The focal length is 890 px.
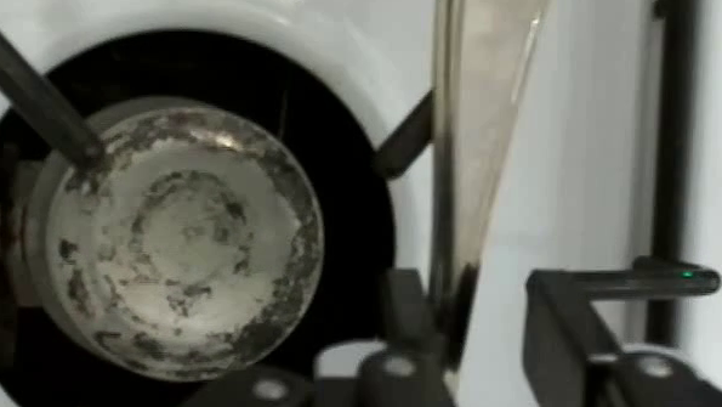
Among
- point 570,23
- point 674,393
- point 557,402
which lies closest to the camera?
point 674,393

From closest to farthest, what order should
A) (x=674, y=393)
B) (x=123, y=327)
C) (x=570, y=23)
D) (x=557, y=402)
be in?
(x=674, y=393) → (x=557, y=402) → (x=123, y=327) → (x=570, y=23)

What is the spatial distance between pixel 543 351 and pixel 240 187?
0.075 m

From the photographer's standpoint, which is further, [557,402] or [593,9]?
[593,9]

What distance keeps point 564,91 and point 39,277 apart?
135mm

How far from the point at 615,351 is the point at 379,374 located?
3.8 cm

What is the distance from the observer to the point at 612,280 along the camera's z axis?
0.193m

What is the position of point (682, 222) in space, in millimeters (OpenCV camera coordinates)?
(82, 5, 233)

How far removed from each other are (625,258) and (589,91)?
45 millimetres

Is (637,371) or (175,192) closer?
(637,371)

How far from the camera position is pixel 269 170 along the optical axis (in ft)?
0.660

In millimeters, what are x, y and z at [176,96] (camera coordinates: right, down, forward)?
(-43, -25, 206)

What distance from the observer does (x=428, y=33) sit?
22.4cm

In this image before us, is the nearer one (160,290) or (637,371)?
(637,371)

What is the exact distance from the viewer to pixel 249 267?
202mm

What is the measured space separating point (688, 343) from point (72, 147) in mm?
164

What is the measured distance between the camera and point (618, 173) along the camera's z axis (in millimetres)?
237

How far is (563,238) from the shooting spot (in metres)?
0.234

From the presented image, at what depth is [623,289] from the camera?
0.634 ft

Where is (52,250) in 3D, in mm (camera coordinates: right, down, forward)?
(-65, 10, 184)

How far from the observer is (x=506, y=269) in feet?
0.756

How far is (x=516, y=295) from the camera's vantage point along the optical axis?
232mm

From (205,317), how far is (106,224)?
31 millimetres
